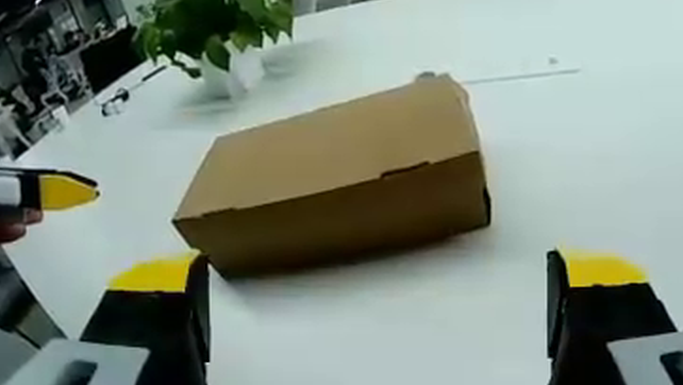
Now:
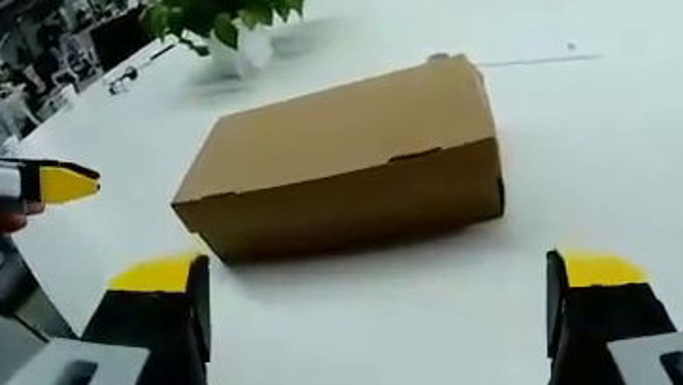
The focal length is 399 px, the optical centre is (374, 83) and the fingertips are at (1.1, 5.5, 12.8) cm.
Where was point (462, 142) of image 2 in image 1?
[449, 157]
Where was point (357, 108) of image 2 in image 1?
[349, 127]
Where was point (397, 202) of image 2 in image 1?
[387, 215]
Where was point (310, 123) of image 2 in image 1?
[304, 142]
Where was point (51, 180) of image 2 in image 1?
[51, 187]
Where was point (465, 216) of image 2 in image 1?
[452, 226]
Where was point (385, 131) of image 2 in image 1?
[377, 147]
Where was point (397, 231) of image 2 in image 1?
[388, 242]
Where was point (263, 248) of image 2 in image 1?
[260, 261]
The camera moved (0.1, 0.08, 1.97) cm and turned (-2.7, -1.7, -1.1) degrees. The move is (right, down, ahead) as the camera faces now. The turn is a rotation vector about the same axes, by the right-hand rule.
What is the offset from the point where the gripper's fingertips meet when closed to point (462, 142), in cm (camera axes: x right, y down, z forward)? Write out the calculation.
Match in image 1: (449, 157)
Lens distortion: small
Without the rotation = (449, 157) rotated by (2.7, 1.7, 1.1) degrees = (459, 140)
Parallax in x = 459 - 462 = -3 px, too small to triangulate
Depth ≈ 28.4 cm
Right of the camera ≈ 6.4 cm
Down from the camera ≈ 4.4 cm
Offset = (right, down, depth) - fingertips = (6.4, 4.4, 28.4) - (1.1, 5.5, 12.8) = (5.3, -1.1, 15.6) cm
Is that point where the fingertips would close? no
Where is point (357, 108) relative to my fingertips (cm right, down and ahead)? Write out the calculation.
Match in image 1: (349, 127)
Lens distortion: small
Without the rotation = (349, 127) rotated by (2.7, 1.7, 1.1) degrees = (360, 108)
Parallax in x = 360 - 357 = 3 px, too small to triangulate
Depth ≈ 37.7 cm
Right of the camera = (x - centre x) * depth / focal length = (357 - 374) * 37.7 / 399 = -1.6 cm
Down from the camera = (y - centre y) * depth / focal length = (108 - 83) * 37.7 / 399 = 2.4 cm
Offset = (right, down, depth) - fingertips = (-1.6, 2.4, 37.7) - (1.1, 5.5, 12.8) = (-2.7, -3.1, 24.9) cm
Is that point where the fingertips would close? no
